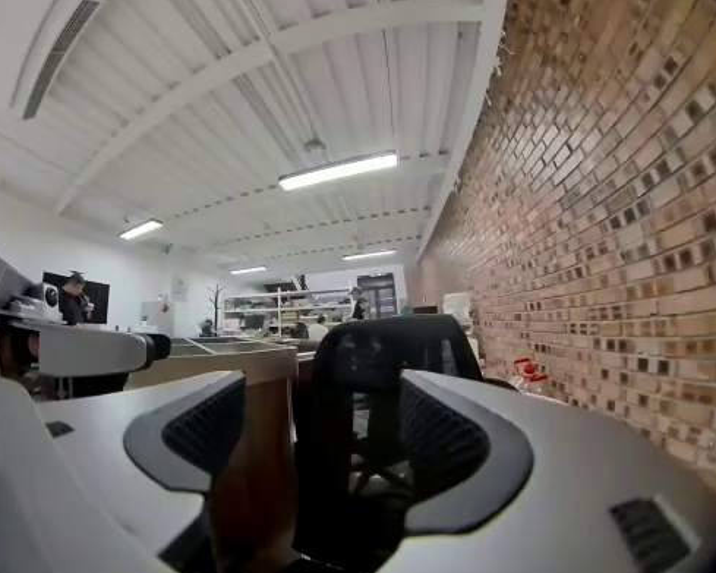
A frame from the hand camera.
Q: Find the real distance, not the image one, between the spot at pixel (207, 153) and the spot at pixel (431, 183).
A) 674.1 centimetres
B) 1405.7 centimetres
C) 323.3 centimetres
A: C) 323.3 centimetres
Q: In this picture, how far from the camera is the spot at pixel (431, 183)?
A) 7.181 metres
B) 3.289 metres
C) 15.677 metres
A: B) 3.289 metres
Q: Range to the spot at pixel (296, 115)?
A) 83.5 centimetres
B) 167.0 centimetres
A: B) 167.0 centimetres
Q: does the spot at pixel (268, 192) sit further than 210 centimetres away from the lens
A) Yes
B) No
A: A) Yes
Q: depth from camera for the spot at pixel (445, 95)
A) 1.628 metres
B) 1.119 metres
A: A) 1.628 metres
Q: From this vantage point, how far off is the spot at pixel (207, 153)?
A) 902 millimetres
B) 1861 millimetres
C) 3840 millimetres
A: B) 1861 millimetres
